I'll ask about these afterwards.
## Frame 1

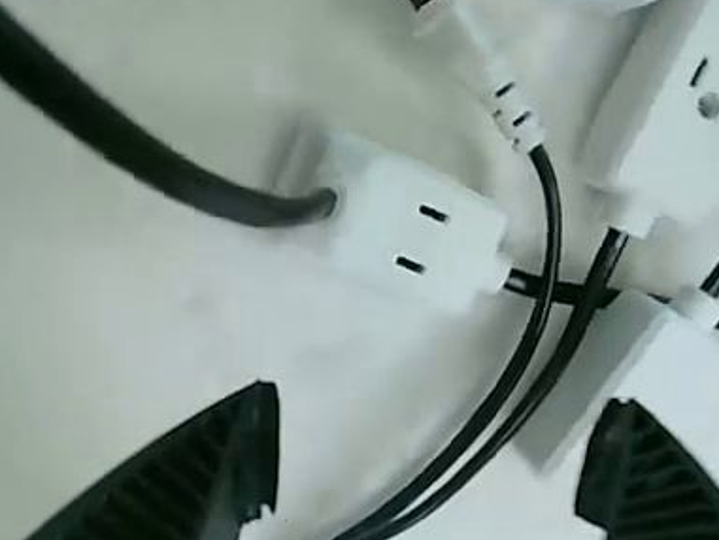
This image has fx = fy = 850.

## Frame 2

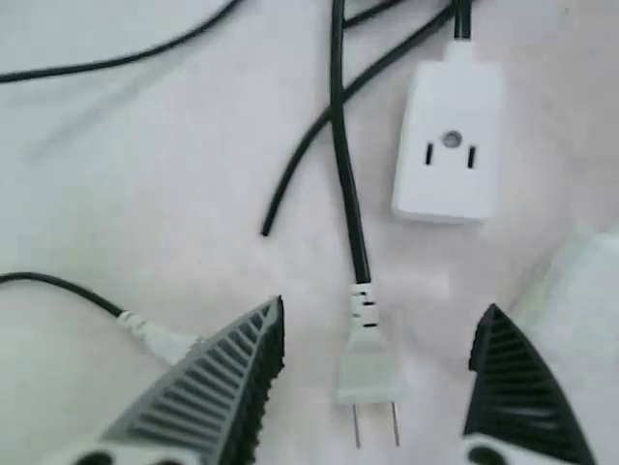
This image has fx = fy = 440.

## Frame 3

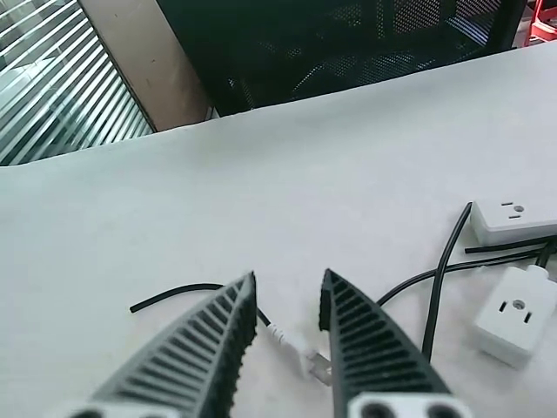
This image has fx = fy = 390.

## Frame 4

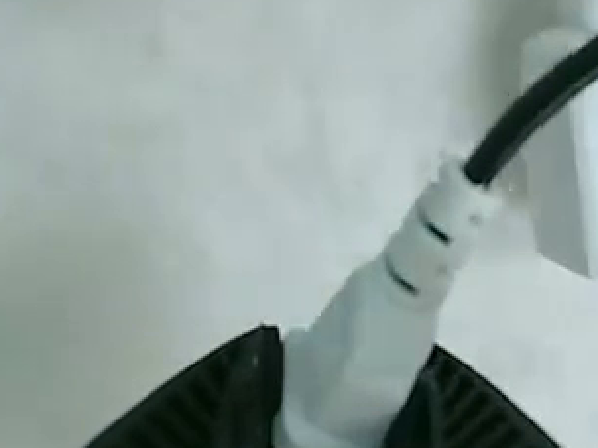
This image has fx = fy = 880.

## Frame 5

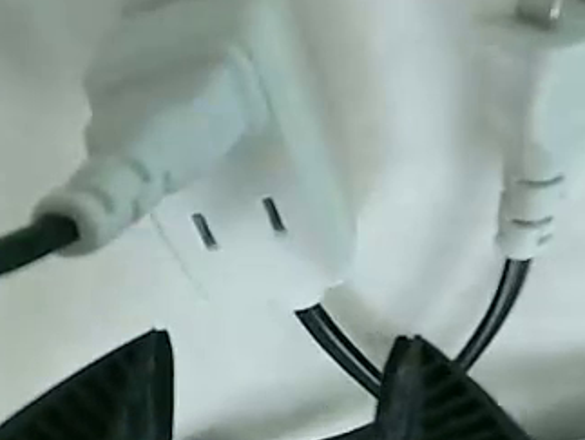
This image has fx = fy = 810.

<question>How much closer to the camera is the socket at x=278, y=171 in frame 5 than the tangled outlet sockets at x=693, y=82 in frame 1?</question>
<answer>57 millimetres</answer>
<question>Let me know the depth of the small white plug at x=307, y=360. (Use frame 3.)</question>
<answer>around 216 millimetres</answer>
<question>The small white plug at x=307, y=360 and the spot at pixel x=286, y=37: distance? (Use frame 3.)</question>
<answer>around 485 millimetres</answer>
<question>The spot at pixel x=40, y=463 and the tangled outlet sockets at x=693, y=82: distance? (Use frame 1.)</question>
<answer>around 170 millimetres</answer>
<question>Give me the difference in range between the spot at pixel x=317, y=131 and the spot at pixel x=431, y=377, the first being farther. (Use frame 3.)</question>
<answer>around 325 millimetres</answer>
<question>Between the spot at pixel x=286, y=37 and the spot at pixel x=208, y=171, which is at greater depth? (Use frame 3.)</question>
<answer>the spot at pixel x=286, y=37</answer>
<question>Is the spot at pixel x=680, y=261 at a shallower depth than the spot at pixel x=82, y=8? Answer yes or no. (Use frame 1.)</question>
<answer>no</answer>
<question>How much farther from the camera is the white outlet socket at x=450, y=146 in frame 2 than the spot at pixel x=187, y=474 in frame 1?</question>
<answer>28 millimetres</answer>
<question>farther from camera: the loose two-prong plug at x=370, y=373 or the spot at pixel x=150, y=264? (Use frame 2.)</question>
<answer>the spot at pixel x=150, y=264</answer>
